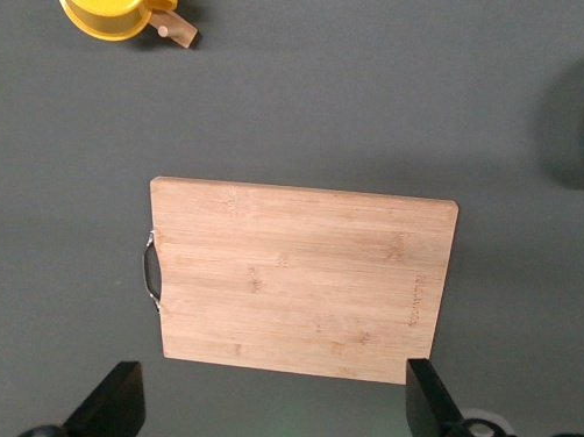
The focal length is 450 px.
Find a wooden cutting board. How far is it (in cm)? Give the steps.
Position in the image: (297, 280)
Endpoints: (161, 268), (441, 293)
Apparent size = sqrt((441 - 161)^2 + (293 - 268)^2) = 281 px
Actual size: about 32.2 cm
Depth = focal length * actual size / apparent size = 450 * 32.2 / 281 = 51.6 cm
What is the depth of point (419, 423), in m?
0.133
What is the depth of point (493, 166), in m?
0.460
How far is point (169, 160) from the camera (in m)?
0.491
